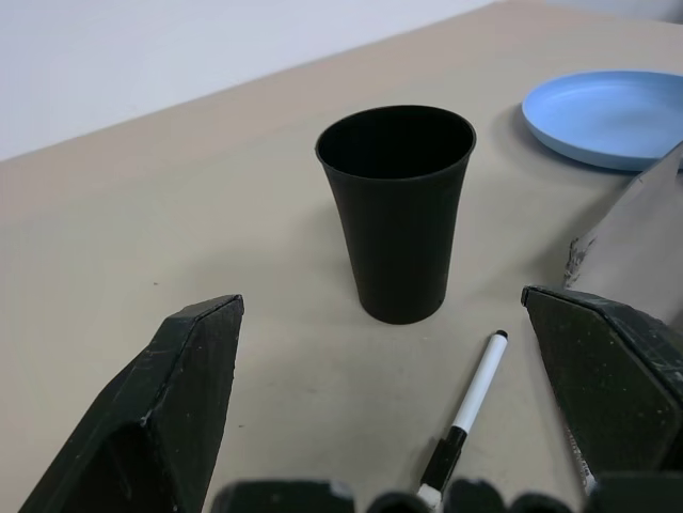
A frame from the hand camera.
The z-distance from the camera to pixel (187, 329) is 0.074 m.
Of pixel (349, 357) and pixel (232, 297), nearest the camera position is pixel (232, 297).
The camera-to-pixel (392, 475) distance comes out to 0.193 m.
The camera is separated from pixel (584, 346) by 0.079 m.
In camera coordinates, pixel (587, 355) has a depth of 0.078 m.
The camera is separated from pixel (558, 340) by 0.089 m.
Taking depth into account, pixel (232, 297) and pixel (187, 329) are 0.023 m apart.
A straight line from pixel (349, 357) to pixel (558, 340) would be 0.167 m long.
